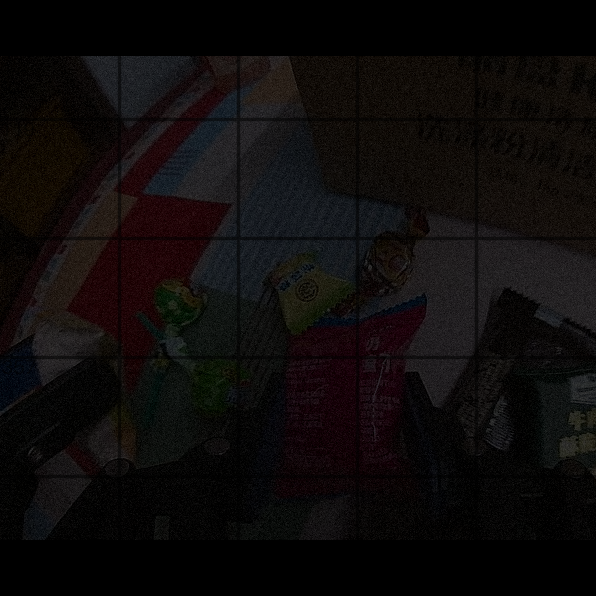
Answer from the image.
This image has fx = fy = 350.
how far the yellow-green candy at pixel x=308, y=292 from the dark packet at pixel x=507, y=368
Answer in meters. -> Somewhere around 0.086 m.
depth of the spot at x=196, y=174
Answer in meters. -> It's roughly 0.237 m from the lens.
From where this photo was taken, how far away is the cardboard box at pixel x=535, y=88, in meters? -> About 0.075 m from the camera.
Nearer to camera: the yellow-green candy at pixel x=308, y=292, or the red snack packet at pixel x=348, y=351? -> I'd say the red snack packet.
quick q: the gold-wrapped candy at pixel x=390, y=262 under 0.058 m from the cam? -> No.
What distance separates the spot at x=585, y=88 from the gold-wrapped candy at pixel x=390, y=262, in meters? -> Roughly 0.103 m.
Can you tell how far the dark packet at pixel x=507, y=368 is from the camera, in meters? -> Looks like 0.106 m.
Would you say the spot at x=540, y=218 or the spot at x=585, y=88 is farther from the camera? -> I think the spot at x=540, y=218.
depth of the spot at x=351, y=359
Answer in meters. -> About 0.099 m.
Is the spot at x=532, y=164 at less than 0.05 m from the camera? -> No.
